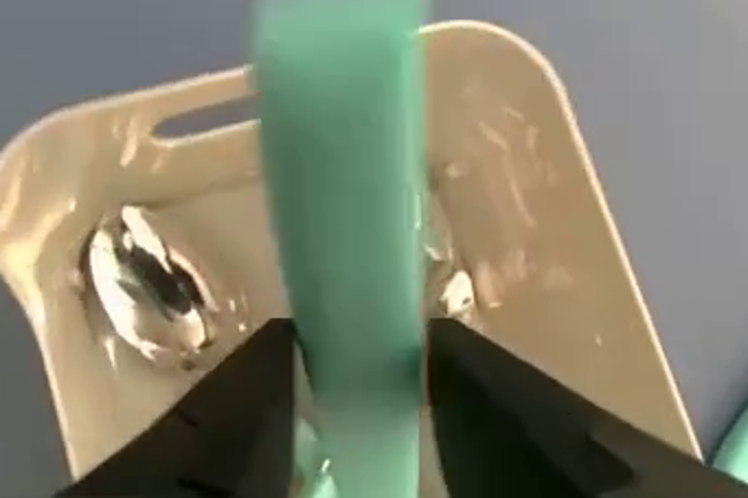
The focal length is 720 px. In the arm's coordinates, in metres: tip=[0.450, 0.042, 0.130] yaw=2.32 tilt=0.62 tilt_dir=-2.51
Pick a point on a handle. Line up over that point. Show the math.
Handle: at (347, 220)
Where the gripper would land: (378, 360)
Gap right in the image ≈ -0.008 m
Gap up in the image ≈ 0.015 m
Image right, in the arm's axes = (cos(yaw), sin(yaw)) = (cos(2.32), sin(2.32)) = (-0.681, 0.732)
Image up, in the arm's axes = (-sin(yaw), cos(yaw)) = (-0.732, -0.681)
Move = gap right × image right + gap up × image up = -0.008 × (-0.681, 0.732) + 0.015 × (-0.732, -0.681) = (-0.006, -0.016) m
Target = tip + move = (0.450, 0.042) + (-0.006, -0.016) = (0.444, 0.026) m
Length of the move = √((-0.006)² + (-0.016)²) = 0.017 m
Lined up already (within 0.02 m)? 0.017 < 0.02, so yes
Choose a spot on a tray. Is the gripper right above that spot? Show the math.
Tray: at (51, 174)
Where the gripper would land: (378, 360)
Gap right in the image ≈ -0.066 m
Gap up in the image ≈ 0.046 m
Image right, in the arm's axes = (cos(yaw), sin(yaw)) = (cos(2.32), sin(2.32)) = (-0.681, 0.732)
Image up, in the arm's axes = (-sin(yaw), cos(yaw)) = (-0.732, -0.681)
Move = gap right × image right + gap up × image up = -0.066 × (-0.681, 0.732) + 0.046 × (-0.732, -0.681) = (0.011, -0.080) m
Target = tip + move = (0.450, 0.042) + (0.011, -0.080) = (0.461, -0.038) m
Length of the move = √(0.011² + (-0.080)²) = 0.081 m
Lined up (within 0.02 m)? 0.081 ≥ 0.02, so no
